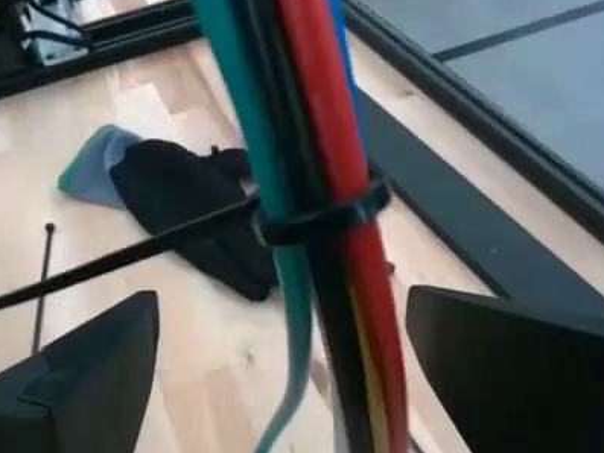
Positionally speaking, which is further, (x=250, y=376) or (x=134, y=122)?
(x=134, y=122)

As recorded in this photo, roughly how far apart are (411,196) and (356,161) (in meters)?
0.340

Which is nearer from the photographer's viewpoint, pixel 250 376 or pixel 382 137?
pixel 250 376

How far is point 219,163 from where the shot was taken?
0.409 metres

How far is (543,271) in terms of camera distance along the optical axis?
0.352 m

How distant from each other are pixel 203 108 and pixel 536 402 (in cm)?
44.2

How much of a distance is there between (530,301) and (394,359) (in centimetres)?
29.2

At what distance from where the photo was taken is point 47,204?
39.3 centimetres

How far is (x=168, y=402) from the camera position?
291mm

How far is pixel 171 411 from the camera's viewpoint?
0.946ft

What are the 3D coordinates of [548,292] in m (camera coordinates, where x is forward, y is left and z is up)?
(0.341, -0.157, -0.043)

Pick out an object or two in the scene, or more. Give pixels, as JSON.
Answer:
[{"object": "thin black zip tie", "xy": [320, 218]}]

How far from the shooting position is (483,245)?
36.5cm

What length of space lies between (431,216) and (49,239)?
11.64 inches

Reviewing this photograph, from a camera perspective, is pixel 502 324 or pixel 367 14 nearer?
pixel 502 324

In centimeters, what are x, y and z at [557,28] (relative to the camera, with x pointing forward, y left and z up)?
(216.2, -104.1, 82.1)

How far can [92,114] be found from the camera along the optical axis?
0.471m

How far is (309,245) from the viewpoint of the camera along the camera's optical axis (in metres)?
0.065
